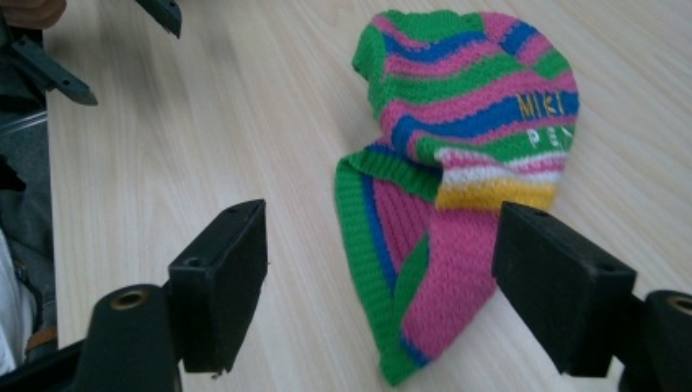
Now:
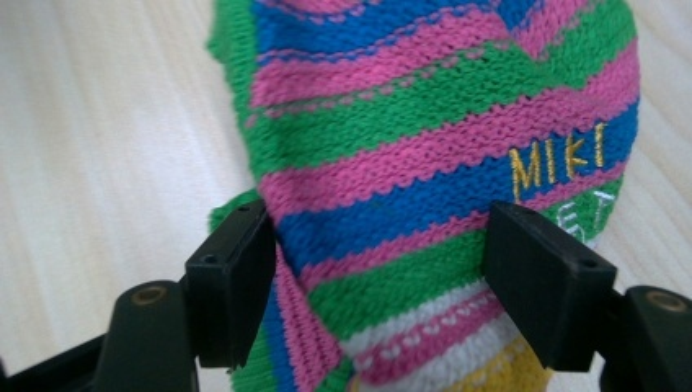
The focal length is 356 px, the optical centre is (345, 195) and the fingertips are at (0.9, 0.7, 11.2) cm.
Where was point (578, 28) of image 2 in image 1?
[544, 59]
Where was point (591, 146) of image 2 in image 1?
[556, 102]
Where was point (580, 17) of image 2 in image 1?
[543, 53]
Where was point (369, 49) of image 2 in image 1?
[435, 61]
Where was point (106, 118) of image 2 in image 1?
[266, 122]
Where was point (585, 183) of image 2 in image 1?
[556, 120]
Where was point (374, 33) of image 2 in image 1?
[437, 55]
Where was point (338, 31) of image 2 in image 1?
[418, 55]
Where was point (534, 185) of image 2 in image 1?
[531, 114]
